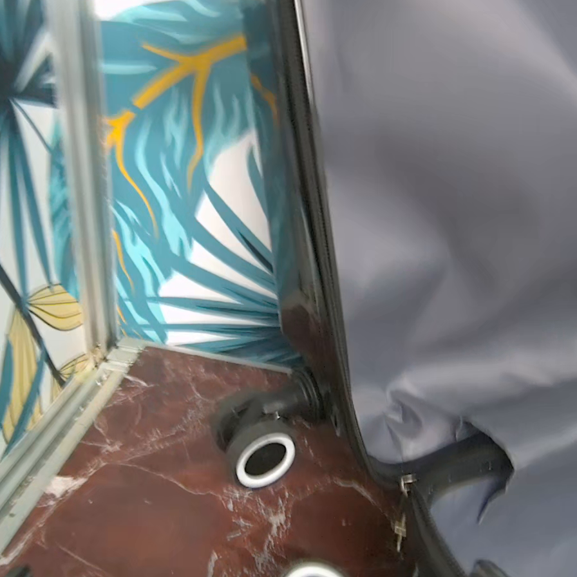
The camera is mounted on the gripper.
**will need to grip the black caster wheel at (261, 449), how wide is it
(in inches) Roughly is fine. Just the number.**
2

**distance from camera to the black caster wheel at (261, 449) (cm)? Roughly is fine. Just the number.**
31

